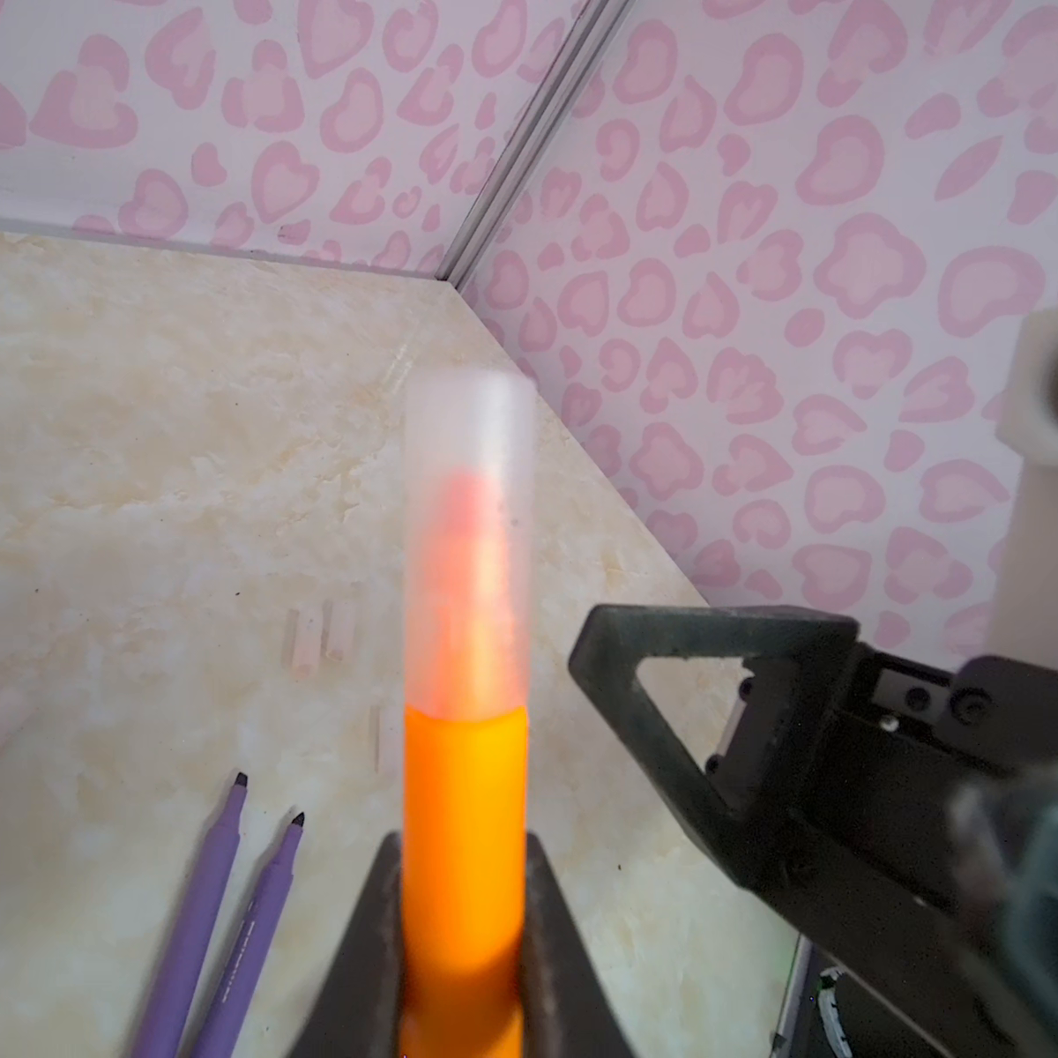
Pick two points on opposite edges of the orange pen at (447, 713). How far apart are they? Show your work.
Actual size ≈ 1.4 cm
Opposite edges: (405, 712), (526, 715)
Size in pixels = √((526 - 405)² + (715 - 712)²) = 121 px
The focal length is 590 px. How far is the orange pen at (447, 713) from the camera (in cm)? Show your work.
Depth = focal length · actual size / size in pixels = 590 · 1.4 / 121 = 6.8 cm
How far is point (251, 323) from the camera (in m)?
0.511
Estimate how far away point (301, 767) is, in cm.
31.4
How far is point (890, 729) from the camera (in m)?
0.147
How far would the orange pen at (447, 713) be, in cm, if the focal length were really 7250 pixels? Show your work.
Depth = focal length · actual size / size in pixels = 7250 · 1.4 / 121 = 83.9 cm
